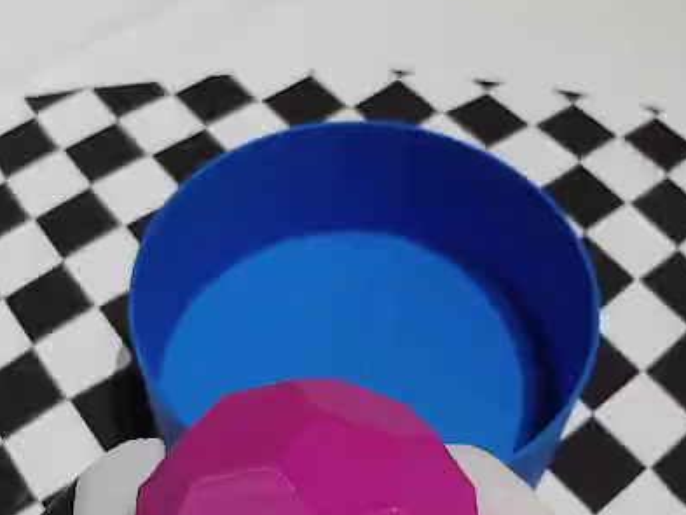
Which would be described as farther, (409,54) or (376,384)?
(409,54)

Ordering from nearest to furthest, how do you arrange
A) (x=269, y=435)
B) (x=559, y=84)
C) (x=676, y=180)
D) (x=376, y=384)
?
(x=269, y=435)
(x=376, y=384)
(x=676, y=180)
(x=559, y=84)

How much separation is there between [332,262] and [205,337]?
1.58 inches

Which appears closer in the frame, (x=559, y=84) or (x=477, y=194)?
(x=477, y=194)

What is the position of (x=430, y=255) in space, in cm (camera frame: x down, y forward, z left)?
(-0.1, 25.5, -2.3)

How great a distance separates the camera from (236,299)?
0.243 m

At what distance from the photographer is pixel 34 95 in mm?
292

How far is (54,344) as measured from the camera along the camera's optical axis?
0.233m

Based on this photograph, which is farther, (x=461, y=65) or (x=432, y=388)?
(x=461, y=65)

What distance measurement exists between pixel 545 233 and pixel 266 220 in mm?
72

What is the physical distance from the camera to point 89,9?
1.054 ft

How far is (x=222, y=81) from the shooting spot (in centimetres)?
29.7

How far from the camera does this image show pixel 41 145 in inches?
10.93

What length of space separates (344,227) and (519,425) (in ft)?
0.238

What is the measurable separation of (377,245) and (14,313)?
9.8 centimetres

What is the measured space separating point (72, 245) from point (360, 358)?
0.085 meters

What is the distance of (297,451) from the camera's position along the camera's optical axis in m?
0.091

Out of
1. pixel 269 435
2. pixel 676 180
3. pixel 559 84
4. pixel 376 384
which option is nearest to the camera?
pixel 269 435

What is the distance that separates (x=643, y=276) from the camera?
0.252 m

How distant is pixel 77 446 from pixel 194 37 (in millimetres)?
153

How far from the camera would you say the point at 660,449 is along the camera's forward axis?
21.9cm

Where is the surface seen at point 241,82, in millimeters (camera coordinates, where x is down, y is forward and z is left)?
(-55, 297, 32)

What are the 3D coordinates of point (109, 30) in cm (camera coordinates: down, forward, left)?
(-7.9, 31.4, 8.0)
